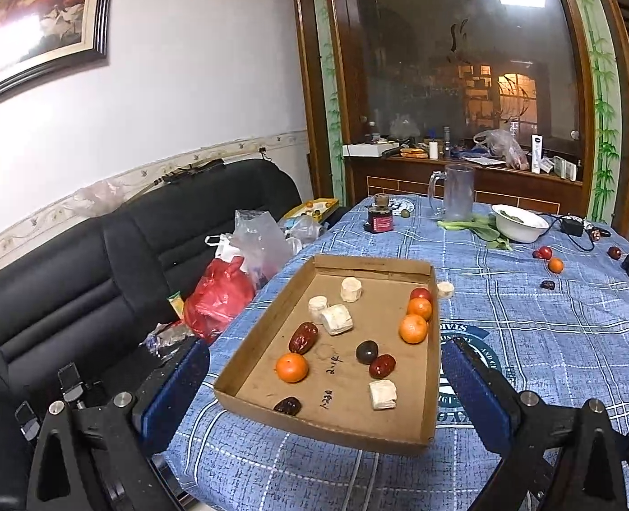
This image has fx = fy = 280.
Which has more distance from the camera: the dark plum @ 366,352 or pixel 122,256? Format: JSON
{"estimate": "pixel 122,256"}

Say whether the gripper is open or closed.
Open, jaws wide apart

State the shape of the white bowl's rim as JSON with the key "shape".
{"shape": "round"}

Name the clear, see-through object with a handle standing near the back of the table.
A glass mug or pitcher

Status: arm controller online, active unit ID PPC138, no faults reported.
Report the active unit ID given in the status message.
The active unit ID is PPC138.

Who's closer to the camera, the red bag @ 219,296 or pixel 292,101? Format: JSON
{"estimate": "red bag @ 219,296"}

